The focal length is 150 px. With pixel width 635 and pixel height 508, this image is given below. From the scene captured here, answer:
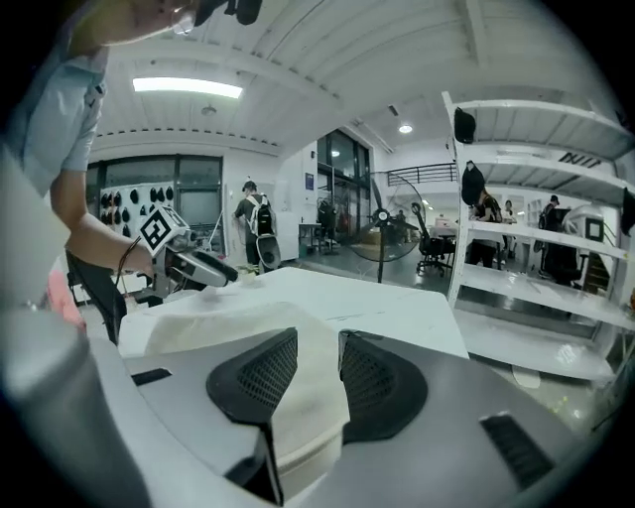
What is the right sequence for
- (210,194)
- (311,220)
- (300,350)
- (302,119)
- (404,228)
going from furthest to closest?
1. (311,220)
2. (210,194)
3. (302,119)
4. (404,228)
5. (300,350)

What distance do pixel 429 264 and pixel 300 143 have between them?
3.326m

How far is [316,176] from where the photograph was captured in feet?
12.780

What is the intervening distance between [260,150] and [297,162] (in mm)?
1009

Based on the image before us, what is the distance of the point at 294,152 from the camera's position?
284.2 cm

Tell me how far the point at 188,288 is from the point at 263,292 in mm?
233

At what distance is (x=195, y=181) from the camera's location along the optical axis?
7.651ft

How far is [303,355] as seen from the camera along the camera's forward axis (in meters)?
0.219

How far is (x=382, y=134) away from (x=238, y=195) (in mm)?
6339

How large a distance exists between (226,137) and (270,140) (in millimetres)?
907

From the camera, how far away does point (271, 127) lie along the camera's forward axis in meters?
2.213

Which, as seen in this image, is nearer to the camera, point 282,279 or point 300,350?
point 300,350

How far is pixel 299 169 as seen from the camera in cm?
349.8

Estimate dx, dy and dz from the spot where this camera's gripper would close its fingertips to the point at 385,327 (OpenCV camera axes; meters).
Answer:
(0.148, 0.097, 0.178)

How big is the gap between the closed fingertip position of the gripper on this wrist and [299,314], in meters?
0.258

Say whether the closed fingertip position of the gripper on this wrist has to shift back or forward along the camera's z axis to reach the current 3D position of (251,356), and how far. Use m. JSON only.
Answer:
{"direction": "back", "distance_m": 0.041}

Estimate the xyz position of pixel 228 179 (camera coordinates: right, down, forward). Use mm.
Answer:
(-1771, -1533, 2498)

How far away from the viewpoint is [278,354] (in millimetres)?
83

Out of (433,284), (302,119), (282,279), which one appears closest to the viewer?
(282,279)

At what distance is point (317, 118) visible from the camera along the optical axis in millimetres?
1980

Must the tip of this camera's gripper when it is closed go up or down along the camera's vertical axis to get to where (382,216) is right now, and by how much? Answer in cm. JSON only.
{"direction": "up", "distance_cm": 38.2}

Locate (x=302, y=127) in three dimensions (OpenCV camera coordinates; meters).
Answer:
(-0.312, -2.424, 2.285)

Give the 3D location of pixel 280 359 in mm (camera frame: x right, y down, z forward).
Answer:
(-25, 66, 84)

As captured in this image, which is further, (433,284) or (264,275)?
(433,284)

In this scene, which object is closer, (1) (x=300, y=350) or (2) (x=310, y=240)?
(1) (x=300, y=350)

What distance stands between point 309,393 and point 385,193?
1374 millimetres

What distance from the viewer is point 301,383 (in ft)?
0.548
